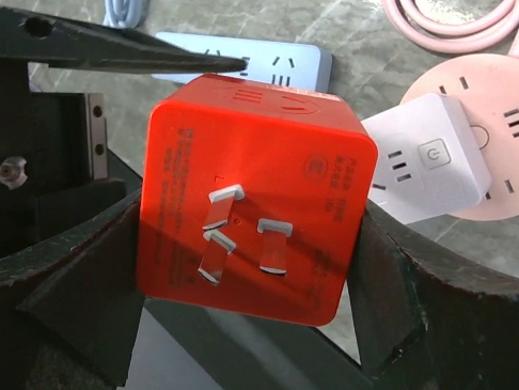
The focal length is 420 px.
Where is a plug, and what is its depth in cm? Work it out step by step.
Position in the image: (260, 170)
Opposite edges: (143, 178), (361, 217)
Apparent size = sqrt((361 - 143)^2 + (217 - 178)^2) = 221 px
Physical size: about 5.9 cm
Depth = focal length * physical size / apparent size = 420 * 5.9 / 221 = 11.2 cm
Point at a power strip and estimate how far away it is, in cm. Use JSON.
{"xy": [288, 64], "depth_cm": 31.8}
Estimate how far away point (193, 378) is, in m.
0.417
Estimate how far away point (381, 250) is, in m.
0.091
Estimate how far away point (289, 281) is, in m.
0.117
